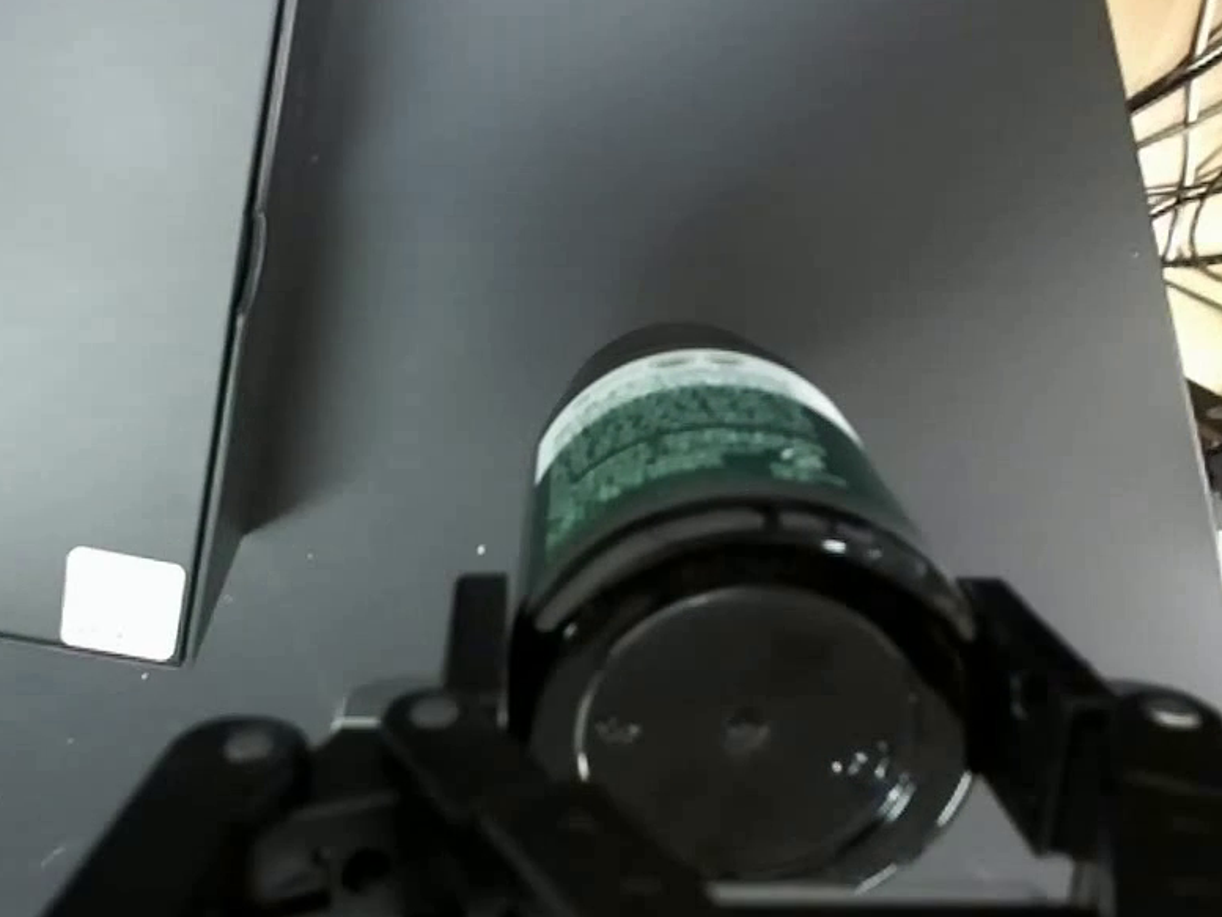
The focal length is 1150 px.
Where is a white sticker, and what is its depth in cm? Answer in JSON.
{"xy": [123, 604], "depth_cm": 27.2}
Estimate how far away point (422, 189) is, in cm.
31.0
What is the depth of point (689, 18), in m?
0.295
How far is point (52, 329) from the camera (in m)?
0.242
